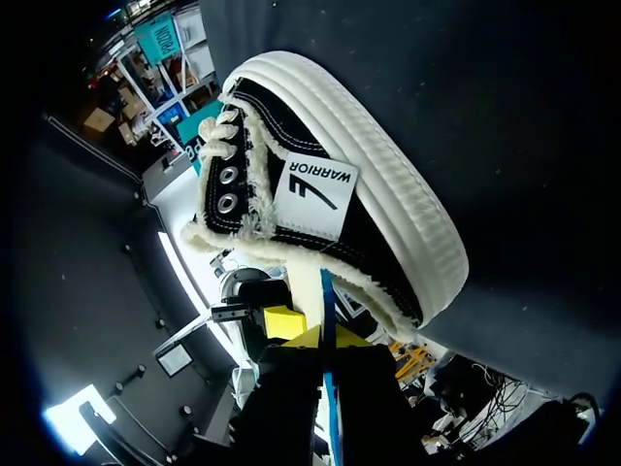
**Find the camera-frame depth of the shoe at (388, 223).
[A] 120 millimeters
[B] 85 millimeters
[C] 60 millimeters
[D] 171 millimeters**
B

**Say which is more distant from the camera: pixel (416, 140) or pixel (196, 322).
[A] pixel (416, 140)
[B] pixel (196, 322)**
B

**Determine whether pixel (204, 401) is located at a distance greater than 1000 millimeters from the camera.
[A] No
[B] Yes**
B

